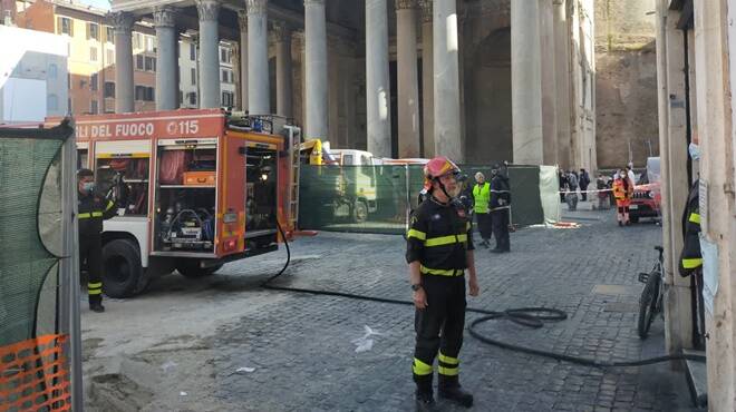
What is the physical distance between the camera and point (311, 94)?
25.3 meters

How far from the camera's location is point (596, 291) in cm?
832

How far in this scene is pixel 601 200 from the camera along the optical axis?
25609 millimetres

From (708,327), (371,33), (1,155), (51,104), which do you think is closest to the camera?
(1,155)

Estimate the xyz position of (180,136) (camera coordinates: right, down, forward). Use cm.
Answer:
(-257, -95, 834)

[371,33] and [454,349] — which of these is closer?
[454,349]

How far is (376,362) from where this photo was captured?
5.49 metres

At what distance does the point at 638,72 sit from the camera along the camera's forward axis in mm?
39500

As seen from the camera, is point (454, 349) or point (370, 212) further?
point (370, 212)

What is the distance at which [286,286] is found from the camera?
899cm

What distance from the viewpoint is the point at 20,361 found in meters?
3.11

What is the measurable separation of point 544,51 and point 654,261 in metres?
17.3

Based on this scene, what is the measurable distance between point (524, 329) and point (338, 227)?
32.0ft

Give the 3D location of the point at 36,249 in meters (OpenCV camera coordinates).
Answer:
(-1.71, 0.23, 3.14)

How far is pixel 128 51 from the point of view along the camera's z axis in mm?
31688

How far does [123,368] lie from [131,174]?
12.9ft

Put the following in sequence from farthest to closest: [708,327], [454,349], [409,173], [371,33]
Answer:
[371,33], [409,173], [454,349], [708,327]

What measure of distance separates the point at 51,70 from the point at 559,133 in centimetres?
2131

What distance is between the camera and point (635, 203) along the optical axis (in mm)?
17625

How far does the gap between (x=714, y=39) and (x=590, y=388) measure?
9.21ft

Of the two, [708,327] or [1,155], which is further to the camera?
[708,327]

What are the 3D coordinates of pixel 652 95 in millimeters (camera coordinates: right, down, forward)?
(18285, -7121, 39094)

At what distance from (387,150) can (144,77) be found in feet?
132
